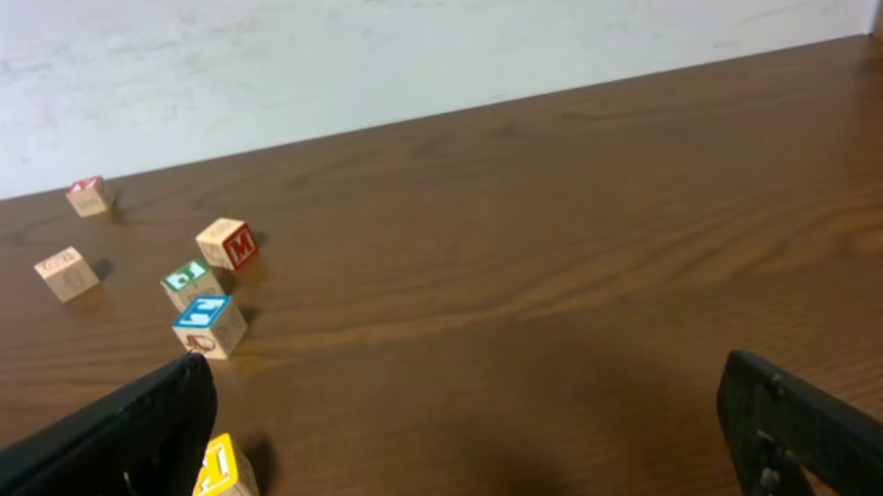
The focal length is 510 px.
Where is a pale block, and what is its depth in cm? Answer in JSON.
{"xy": [65, 270], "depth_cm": 41.1}
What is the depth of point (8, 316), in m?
0.42
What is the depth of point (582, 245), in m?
0.38
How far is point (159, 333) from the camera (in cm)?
37.2
